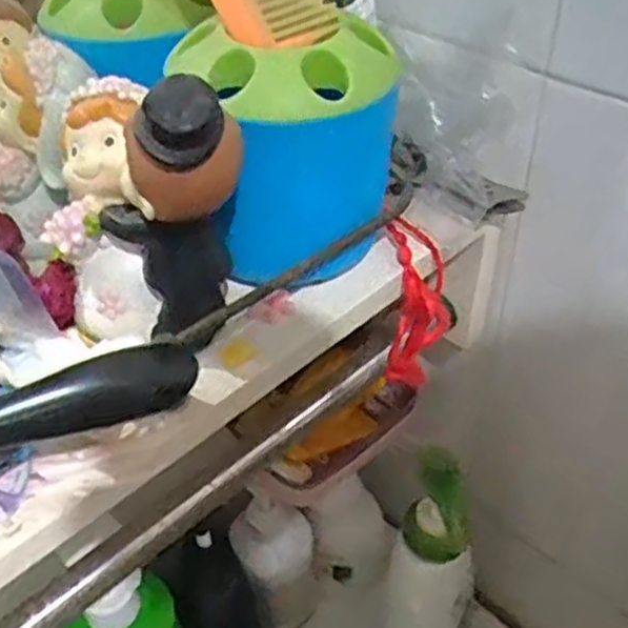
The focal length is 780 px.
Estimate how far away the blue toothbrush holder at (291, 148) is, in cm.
32.0
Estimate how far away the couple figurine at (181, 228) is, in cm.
29.4
